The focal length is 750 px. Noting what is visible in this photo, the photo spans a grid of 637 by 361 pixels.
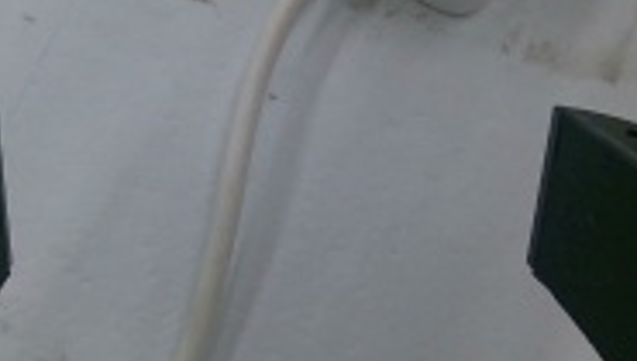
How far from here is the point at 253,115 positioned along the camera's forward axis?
8.08 inches

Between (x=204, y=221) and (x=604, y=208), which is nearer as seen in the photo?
(x=604, y=208)

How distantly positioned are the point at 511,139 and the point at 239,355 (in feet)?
0.298

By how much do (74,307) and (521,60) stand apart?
0.140m

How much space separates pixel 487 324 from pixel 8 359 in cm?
12.7

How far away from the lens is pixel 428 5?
21.9cm

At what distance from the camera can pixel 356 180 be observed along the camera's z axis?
0.206 metres

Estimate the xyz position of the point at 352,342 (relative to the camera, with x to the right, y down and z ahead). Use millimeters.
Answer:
(8, 40, 193)

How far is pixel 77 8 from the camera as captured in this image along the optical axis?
233 mm

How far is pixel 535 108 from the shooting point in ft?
0.680

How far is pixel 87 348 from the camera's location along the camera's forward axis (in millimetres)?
199

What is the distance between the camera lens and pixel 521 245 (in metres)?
0.197

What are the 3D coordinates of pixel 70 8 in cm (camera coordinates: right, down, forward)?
(-8.1, -5.6, 23.3)

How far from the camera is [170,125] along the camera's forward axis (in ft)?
0.711

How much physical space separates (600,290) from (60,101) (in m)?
0.173

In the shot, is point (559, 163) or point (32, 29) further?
point (32, 29)

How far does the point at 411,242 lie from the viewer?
0.654ft

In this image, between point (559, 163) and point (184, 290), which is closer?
point (559, 163)

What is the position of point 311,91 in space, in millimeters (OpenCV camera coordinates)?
(-3, -26, 215)

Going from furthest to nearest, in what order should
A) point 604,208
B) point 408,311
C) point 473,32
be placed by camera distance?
point 473,32 → point 408,311 → point 604,208

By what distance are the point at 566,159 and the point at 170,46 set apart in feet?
0.474

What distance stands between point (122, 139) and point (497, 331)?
11.5 cm

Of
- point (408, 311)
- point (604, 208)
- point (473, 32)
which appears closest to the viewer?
point (604, 208)
